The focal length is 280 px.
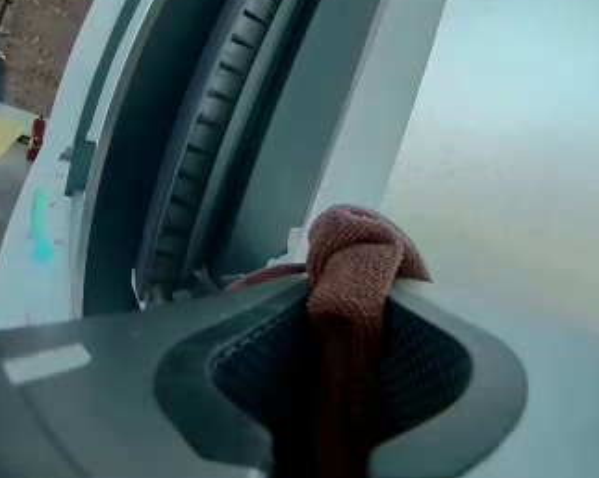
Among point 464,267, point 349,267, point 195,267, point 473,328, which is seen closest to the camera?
point 473,328

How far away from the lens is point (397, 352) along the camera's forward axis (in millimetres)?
89

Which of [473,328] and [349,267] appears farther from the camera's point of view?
[349,267]

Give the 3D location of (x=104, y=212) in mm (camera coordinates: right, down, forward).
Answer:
(-114, -9, 155)

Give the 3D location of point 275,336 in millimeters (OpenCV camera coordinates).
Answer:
(-7, 28, 86)

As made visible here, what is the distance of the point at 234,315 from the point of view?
8.0 centimetres

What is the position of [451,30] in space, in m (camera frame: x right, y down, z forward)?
(0.082, -0.109, 0.108)

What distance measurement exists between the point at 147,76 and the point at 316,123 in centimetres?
9.9

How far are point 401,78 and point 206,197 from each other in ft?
0.42

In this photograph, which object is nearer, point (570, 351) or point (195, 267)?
point (570, 351)

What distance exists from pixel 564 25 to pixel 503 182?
85 millimetres

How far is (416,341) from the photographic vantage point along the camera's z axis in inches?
3.18

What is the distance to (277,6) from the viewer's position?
4.33 inches

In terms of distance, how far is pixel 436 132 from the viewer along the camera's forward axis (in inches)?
4.81

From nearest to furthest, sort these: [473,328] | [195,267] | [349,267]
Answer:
[473,328] < [349,267] < [195,267]

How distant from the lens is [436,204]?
125 millimetres

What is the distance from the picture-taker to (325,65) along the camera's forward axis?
0.447ft

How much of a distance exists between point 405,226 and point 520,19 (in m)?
0.12

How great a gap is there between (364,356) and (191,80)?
0.488 feet

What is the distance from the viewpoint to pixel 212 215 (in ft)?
0.50

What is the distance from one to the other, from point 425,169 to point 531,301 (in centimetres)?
7.8

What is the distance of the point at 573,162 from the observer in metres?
0.08

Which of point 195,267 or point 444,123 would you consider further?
point 195,267
